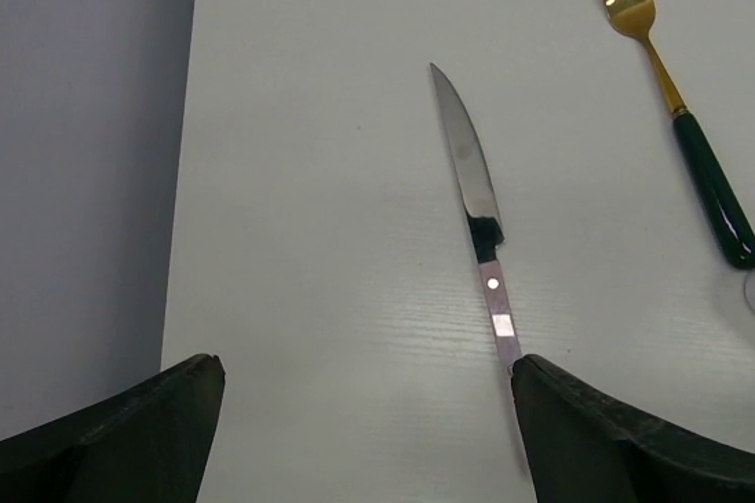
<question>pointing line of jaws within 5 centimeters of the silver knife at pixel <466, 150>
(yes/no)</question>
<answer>No</answer>
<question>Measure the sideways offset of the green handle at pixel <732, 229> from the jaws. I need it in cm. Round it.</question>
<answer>Right by 17 centimeters</answer>
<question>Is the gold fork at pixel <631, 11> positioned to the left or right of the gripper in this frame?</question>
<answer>Right</answer>
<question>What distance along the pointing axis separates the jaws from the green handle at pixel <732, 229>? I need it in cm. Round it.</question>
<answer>~11 centimeters</answer>
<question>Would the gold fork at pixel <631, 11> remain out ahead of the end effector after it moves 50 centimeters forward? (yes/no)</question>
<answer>No</answer>
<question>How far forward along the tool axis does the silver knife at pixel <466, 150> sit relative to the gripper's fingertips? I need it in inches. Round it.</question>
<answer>~7 inches</answer>
